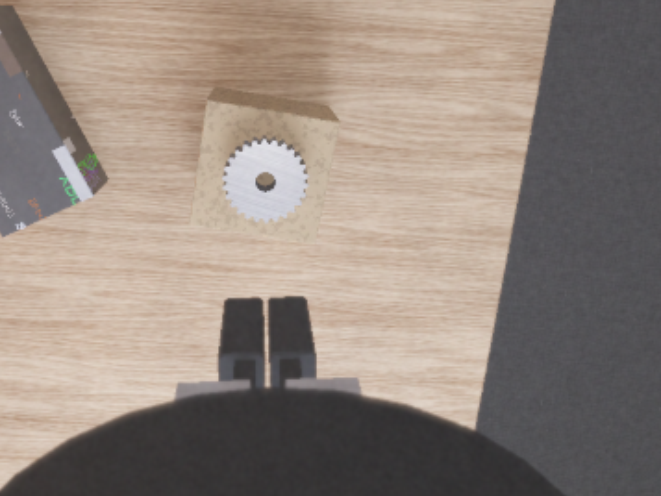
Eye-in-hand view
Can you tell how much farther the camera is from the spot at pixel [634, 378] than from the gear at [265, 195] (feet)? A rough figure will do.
approx. 4 ft
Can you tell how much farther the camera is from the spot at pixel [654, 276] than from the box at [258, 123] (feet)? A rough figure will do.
approx. 4 ft
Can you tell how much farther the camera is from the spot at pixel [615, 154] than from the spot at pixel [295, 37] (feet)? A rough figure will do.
approx. 3 ft
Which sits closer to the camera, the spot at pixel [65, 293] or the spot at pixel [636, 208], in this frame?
the spot at pixel [65, 293]
